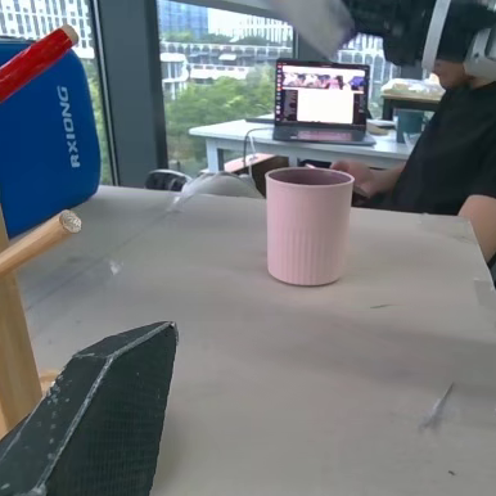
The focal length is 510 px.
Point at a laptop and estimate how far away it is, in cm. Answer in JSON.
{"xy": [321, 97], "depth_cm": 153.8}
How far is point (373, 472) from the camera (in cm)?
26.0
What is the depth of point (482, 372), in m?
0.347
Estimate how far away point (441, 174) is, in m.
0.879
